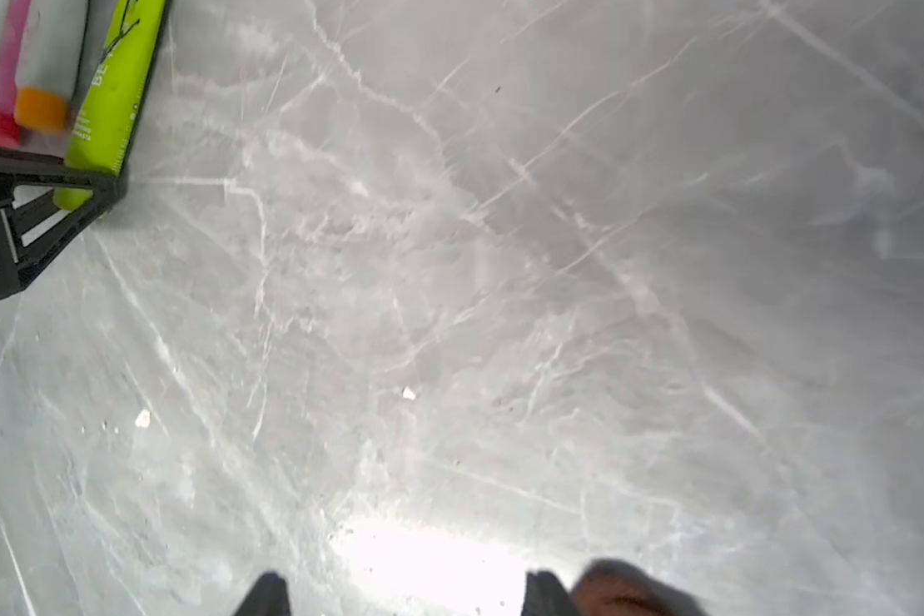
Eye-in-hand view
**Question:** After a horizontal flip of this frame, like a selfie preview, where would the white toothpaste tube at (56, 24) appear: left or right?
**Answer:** right

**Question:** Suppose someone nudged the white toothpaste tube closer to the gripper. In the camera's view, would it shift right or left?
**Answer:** right

